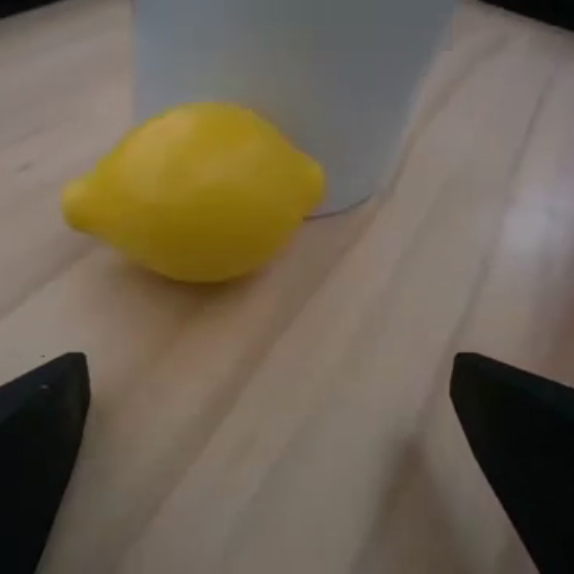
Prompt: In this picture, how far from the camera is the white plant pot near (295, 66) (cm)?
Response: It's about 12.6 cm away.

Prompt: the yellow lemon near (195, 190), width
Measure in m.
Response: Best guess: 0.045 m.

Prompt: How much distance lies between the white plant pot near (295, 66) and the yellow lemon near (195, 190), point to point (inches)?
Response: Approximately 1.7 in.

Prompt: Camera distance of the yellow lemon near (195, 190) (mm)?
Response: 112 mm from the camera.

